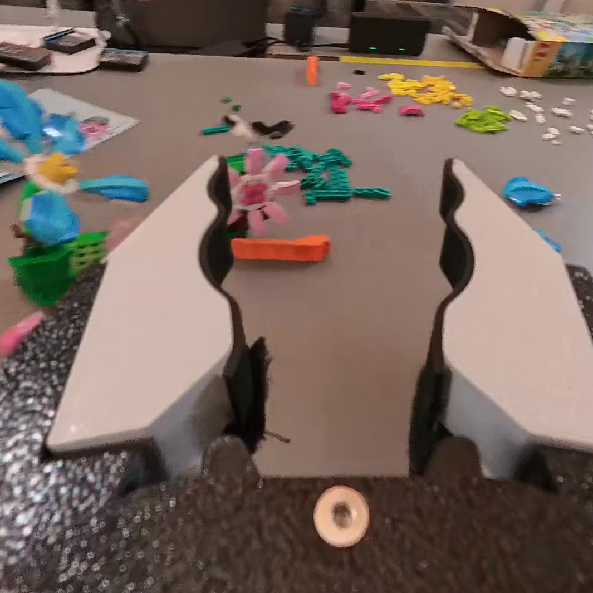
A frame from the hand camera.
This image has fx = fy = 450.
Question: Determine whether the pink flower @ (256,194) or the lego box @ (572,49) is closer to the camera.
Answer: pink flower

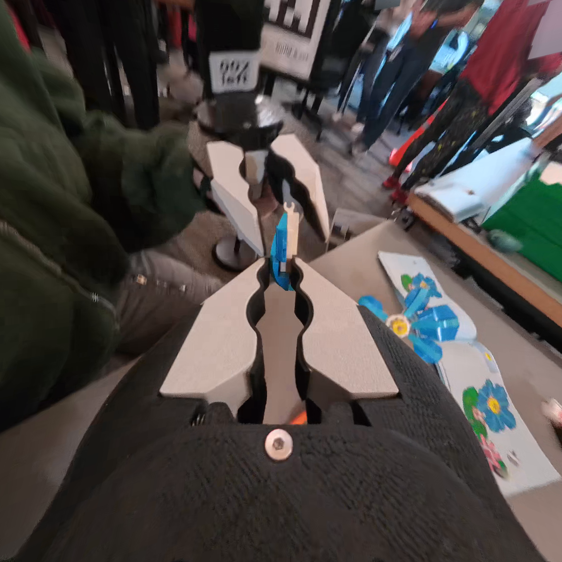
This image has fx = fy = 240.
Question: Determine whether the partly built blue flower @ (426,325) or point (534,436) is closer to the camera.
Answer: partly built blue flower @ (426,325)

